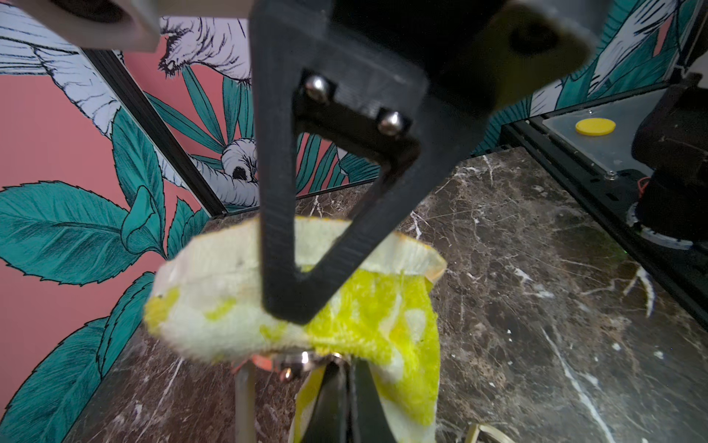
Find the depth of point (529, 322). 0.259 meters.
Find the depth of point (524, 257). 0.310 meters.
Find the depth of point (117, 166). 0.483 meters.
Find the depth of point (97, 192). 0.445 meters.
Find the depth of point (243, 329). 0.067 meters.
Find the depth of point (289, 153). 0.061 meters.
